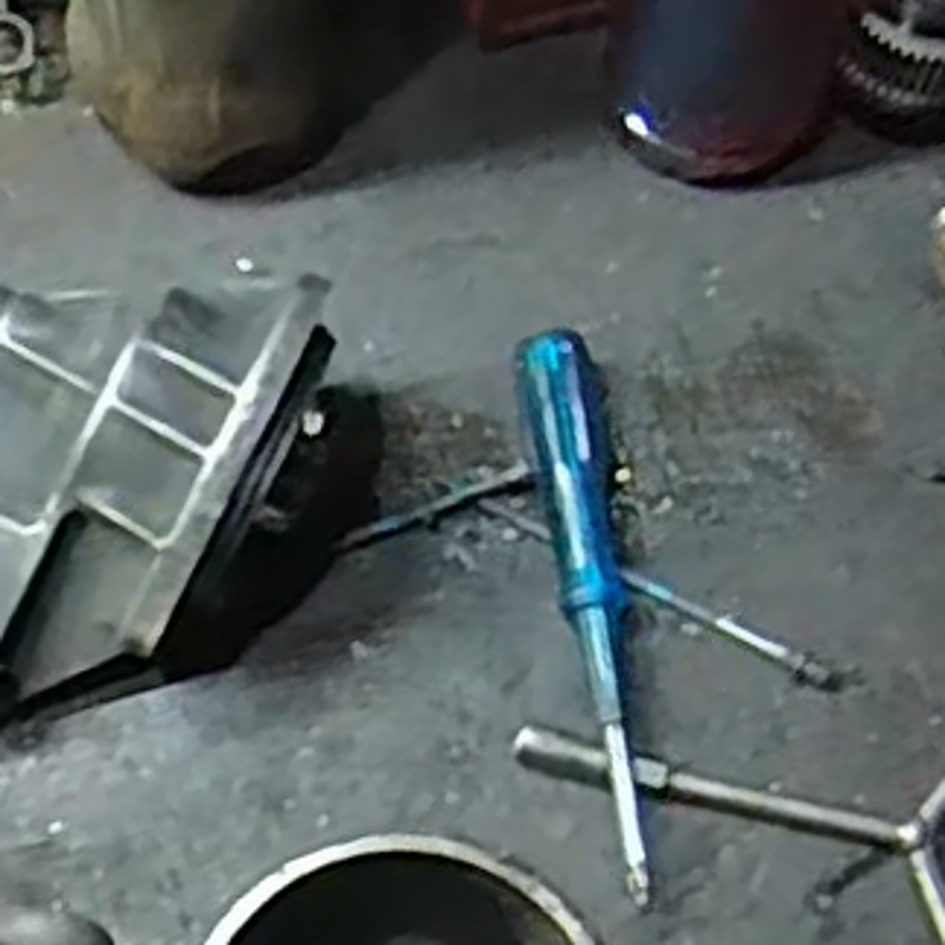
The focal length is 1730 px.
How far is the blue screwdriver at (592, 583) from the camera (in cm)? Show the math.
Edges: (539, 332), (652, 895)
Real size across the view ≈ 18.8 cm
Size in pixels = √((652 - 539)² + (895 - 332)²) = 574 px
Distance = focal length · real size / size in pixels = 1730 · 18.8 / 574 = 56.7 cm
